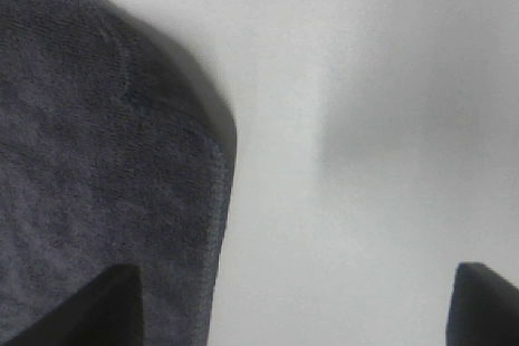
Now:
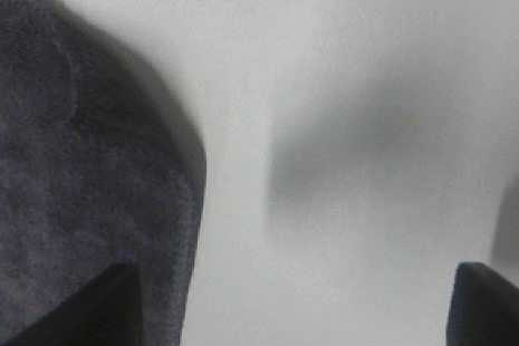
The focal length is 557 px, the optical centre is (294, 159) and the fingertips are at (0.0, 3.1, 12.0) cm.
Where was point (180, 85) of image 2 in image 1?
[214, 69]
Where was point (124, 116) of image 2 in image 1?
[168, 93]
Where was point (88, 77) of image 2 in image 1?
[136, 60]
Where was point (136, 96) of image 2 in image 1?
[176, 77]
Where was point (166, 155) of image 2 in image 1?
[204, 127]
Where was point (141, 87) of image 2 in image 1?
[179, 70]
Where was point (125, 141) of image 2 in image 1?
[170, 113]
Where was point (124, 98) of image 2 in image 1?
[167, 78]
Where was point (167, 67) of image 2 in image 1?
[202, 53]
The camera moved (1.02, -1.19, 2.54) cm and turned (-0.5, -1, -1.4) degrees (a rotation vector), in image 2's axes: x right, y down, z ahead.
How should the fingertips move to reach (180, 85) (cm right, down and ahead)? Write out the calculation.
In image 1: (214, 69)
Lens distortion: small
Corrected for the turn = (214, 69) rotated by (0.5, 1, 1.4) degrees = (226, 62)
Parallax in x = 226 - 180 = 46 px
Pixels from centre = 226 - 294 = -68 px
Depth = (focal length · move right - pixels from centre · move ahead) / parallax = (557 · 1.02 - (-68) · 2.54) / 46 = (568.14 - (-172.72)) / 46 = 740.86 / 46 = 16.1 cm
Right of the camera = (x - centre x) · depth / focal length = (180 - 294) · 16.1 / 557 = -3.3 cm
Down from the camera = (y - centre y) · depth / focal length = (85 - 159) · 16.1 / 557 = -2.1 cm
From the fingertips = (right, down, depth) - fingertips = (-3.3, -2.1, 16.1) - (0.0, 3.1, 12.0) = (-3.3, -5.2, 4.1) cm
Between the fingers? no
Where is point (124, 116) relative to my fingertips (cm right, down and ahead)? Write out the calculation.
In image 1: (168, 93)
Lens distortion: small
Corrected for the turn = (168, 93) rotated by (0.5, 1, 1.4) degrees = (180, 85)
Parallax in x = 180 - 124 = 56 px
Pixels from centre = 180 - 294 = -114 px
Depth = (focal length · move right - pixels from centre · move ahead) / parallax = (557 · 1.02 - (-114) · 2.54) / 56 = (568.14 - (-289.56)) / 56 = 857.7 / 56 = 15.3 cm
Right of the camera = (x - centre x) · depth / focal length = (124 - 294) · 15.3 / 557 = -4.7 cm
Down from the camera = (y - centre y) · depth / focal length = (116 - 159) · 15.3 / 557 = -1.2 cm
From the fingertips = (right, down, depth) - fingertips = (-4.7, -1.2, 15.3) - (0.0, 3.1, 12.0) = (-4.7, -4.3, 3.3) cm
Between the fingers? no
